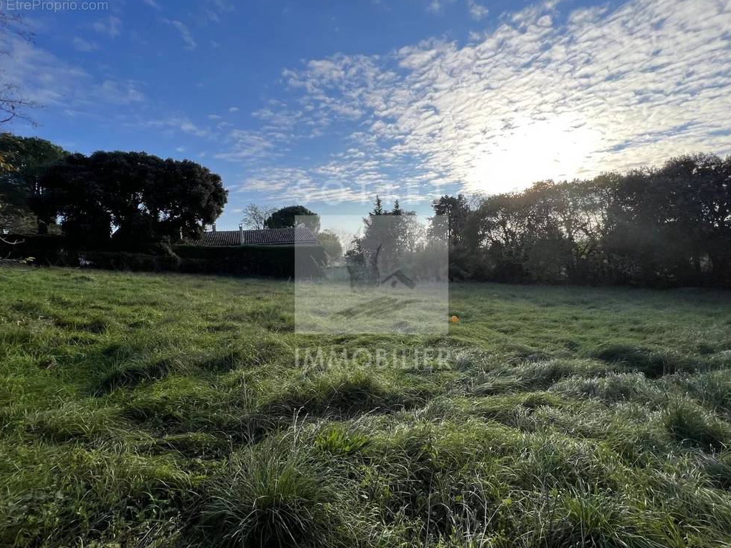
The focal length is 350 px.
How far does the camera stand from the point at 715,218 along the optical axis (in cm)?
1150

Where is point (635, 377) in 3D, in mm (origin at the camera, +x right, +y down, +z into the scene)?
(2758, 1063, 3480)

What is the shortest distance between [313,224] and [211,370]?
66.5ft

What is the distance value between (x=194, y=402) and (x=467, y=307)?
7617 millimetres

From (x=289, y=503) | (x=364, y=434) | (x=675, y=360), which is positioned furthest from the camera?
(x=675, y=360)

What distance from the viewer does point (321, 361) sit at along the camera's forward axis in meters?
4.06

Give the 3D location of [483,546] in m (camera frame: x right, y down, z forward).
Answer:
(0.51, 1.19, 1.49)

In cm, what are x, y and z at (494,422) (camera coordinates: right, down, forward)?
(98, 113, 261)

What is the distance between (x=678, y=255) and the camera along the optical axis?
12.2 m

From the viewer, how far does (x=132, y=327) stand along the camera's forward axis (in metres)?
5.03

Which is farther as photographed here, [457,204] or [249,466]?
[457,204]

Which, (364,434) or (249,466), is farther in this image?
(364,434)

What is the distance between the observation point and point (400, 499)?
1826mm

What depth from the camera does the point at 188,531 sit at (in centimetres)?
164

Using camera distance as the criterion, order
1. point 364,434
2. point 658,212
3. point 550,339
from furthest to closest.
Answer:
point 658,212 > point 550,339 > point 364,434

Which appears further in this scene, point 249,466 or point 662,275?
point 662,275

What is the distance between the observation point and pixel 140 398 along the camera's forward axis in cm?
290

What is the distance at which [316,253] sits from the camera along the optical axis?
61.9ft

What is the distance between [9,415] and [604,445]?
402 centimetres

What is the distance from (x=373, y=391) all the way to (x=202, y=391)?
1.50 metres

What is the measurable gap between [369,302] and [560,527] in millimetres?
7902

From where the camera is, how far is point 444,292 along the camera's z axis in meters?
13.1

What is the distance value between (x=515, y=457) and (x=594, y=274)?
15366 mm
